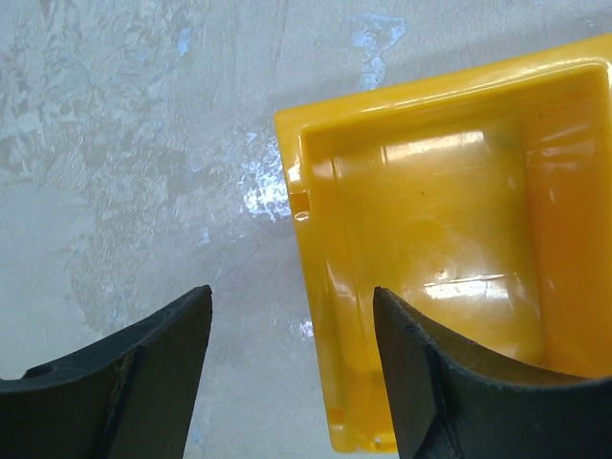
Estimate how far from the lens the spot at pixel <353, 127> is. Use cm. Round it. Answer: 15cm.
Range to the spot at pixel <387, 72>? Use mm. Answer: 202mm.
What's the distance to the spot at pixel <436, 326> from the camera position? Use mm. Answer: 101mm.
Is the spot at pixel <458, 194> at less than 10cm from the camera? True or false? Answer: False.
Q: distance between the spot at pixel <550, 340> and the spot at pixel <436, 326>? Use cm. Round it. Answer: 14cm.
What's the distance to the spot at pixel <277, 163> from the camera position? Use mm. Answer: 220mm.
